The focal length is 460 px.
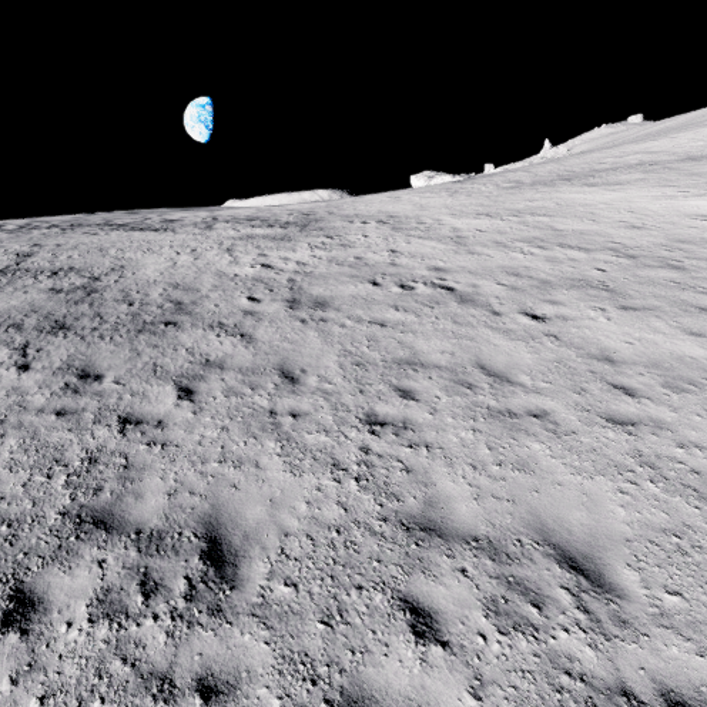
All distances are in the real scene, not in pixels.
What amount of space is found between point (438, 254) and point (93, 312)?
1131 cm

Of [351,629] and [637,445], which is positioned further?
[637,445]

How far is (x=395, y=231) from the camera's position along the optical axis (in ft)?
69.0

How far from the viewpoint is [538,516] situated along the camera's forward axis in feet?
19.4

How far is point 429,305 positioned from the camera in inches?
483

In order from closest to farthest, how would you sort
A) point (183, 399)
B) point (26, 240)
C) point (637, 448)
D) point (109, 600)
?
1. point (109, 600)
2. point (637, 448)
3. point (183, 399)
4. point (26, 240)

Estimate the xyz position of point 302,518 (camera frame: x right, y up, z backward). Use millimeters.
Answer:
(-624, -2080, -6108)

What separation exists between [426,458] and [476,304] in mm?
6356

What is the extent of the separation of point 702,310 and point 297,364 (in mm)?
9949

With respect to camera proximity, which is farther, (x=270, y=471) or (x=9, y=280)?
(x=9, y=280)

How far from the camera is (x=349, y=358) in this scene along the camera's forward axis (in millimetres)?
9901

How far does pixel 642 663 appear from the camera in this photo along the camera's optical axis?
4379 mm

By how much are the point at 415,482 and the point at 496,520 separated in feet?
3.94

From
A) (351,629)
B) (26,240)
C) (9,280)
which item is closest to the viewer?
(351,629)

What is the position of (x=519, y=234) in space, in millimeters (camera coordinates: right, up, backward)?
(6949, 4988, -18218)

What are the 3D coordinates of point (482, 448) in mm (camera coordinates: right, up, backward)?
(2017, -1445, -7090)

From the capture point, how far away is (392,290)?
13650 mm

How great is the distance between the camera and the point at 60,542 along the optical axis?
5991 millimetres

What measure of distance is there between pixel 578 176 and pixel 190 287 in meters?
25.7

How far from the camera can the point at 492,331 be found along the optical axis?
10635 millimetres

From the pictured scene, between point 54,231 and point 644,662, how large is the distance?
1488 inches

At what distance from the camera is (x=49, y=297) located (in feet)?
49.1
